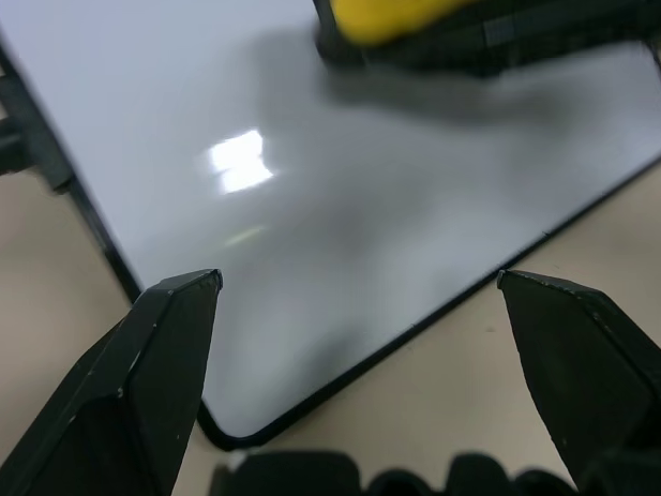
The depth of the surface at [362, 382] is 14.4 centimeters.
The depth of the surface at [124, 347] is 6.5 centimeters.
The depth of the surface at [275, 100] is 14.0 centimeters.
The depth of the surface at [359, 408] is 14.1 centimeters.
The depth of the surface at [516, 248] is 17.3 centimeters.
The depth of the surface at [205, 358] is 9.1 centimeters.
